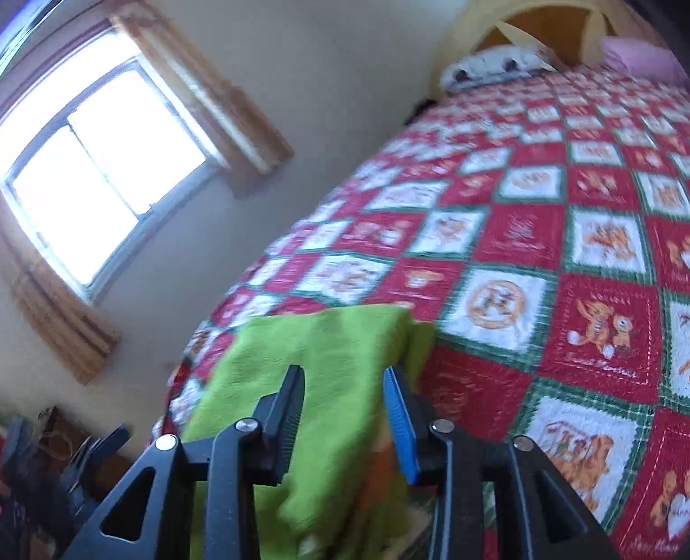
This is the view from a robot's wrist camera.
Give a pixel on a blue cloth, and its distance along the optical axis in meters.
I can't find the blue cloth in this picture.

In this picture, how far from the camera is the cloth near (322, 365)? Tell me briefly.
Looks like 0.189 m.

